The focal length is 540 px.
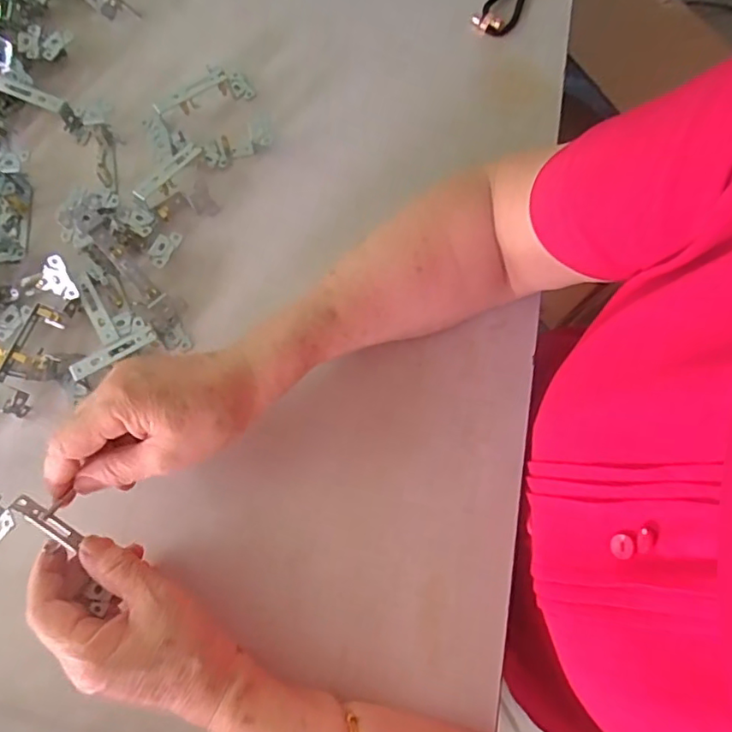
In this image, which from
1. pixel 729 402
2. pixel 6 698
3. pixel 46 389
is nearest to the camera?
pixel 729 402

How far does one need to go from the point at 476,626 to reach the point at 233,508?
19.1 cm

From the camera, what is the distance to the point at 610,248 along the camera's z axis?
30.9 centimetres

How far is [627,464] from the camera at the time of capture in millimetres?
262

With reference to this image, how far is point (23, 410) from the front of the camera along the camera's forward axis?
412 millimetres

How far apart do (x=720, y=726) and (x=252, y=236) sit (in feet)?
1.414

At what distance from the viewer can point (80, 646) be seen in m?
0.289

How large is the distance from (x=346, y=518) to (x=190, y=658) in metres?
0.140

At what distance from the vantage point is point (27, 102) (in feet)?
1.576

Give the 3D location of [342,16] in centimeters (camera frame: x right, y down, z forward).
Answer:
(-2.4, -33.9, 54.5)

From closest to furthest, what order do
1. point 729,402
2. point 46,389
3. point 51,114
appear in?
point 729,402 → point 46,389 → point 51,114

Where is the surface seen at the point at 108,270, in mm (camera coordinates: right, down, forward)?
(-215, -77, 446)

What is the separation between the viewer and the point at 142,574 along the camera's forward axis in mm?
316

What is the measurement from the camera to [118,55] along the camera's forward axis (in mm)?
525

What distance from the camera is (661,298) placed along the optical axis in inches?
10.10

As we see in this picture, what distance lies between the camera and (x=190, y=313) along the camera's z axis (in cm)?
44.0

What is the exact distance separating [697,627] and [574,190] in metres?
0.231

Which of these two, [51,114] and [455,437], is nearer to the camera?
[455,437]

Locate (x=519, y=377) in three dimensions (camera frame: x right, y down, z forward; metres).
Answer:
(0.120, 0.010, 0.429)

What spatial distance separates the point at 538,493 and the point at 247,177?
1.165 ft

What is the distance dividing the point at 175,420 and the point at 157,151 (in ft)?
0.897

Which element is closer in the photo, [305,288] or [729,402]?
[729,402]

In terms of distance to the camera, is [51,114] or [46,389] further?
[51,114]
